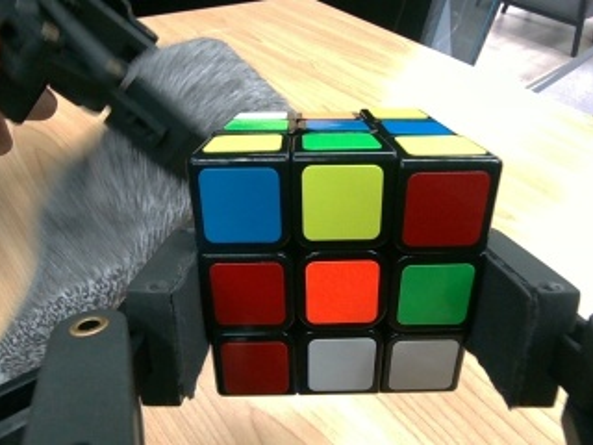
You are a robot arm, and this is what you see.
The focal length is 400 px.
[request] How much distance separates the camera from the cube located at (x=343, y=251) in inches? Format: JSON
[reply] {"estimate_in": 3.1}
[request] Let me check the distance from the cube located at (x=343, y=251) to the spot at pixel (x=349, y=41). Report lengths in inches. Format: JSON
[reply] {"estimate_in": 19.5}
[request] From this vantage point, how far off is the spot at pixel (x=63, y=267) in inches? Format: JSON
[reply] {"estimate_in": 8.2}
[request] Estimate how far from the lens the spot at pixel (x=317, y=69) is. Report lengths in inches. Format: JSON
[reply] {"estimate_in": 17.2}
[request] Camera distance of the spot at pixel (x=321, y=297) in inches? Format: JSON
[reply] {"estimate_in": 3.3}
